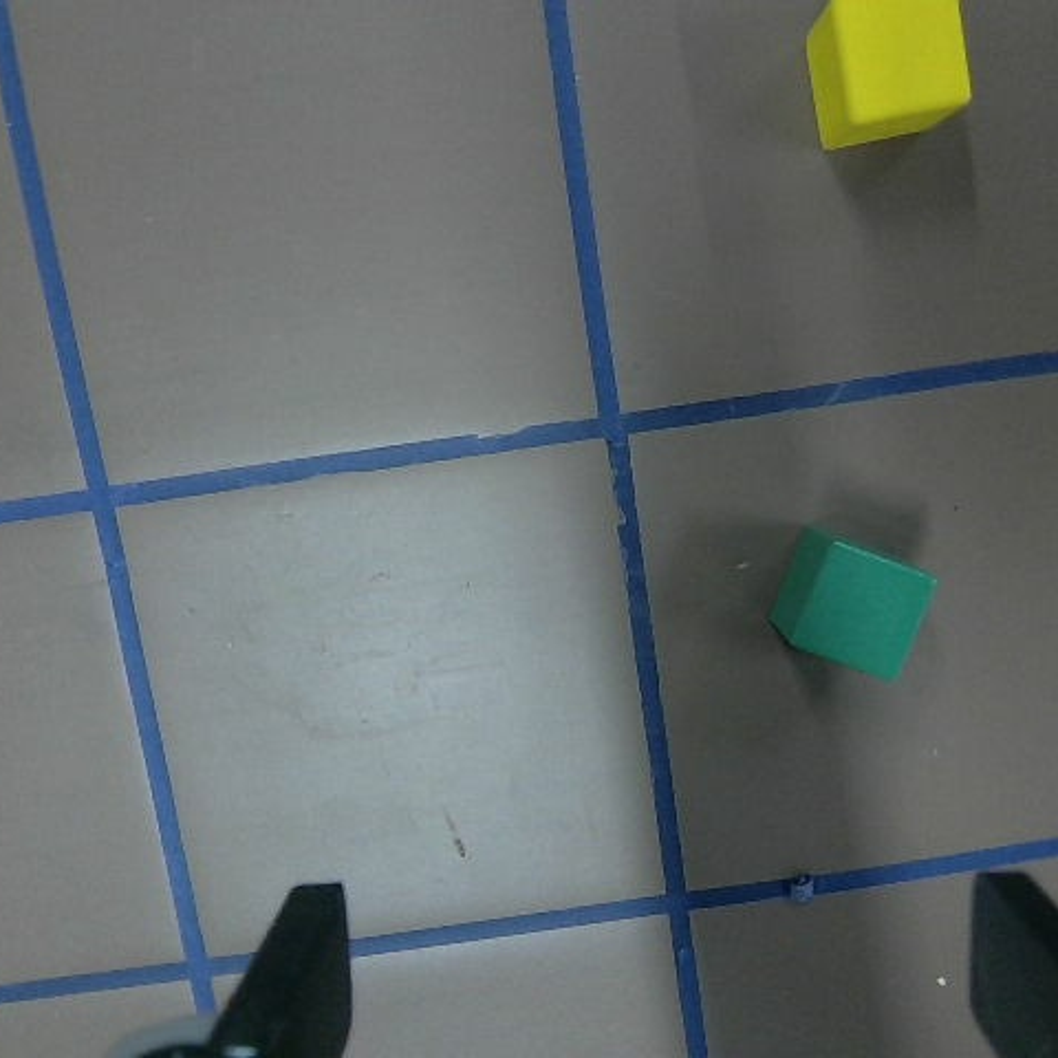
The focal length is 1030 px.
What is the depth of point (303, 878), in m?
0.517
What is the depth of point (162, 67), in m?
0.435
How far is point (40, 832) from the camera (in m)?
0.509
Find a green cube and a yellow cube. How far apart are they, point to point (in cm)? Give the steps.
Green cube: at (851, 600), depth: about 44.1 cm
Yellow cube: at (889, 67), depth: about 40.8 cm
Gap in the image plane: about 21.4 cm
Depth gap = 44.1 - 40.8 = 3.3 cm
Straight-line distance = sqrt(gap in the image plane^2 + depth gap^2) = sqrt(21.4^2 + 3.3^2) = 21.7 cm
